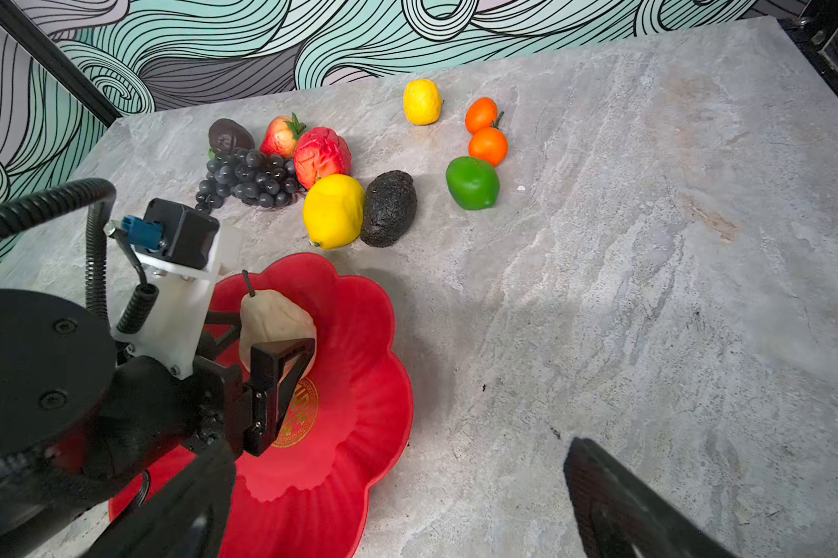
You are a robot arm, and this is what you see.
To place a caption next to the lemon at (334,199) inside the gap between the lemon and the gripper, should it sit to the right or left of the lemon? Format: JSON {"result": "right"}
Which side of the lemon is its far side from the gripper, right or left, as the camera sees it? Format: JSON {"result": "left"}
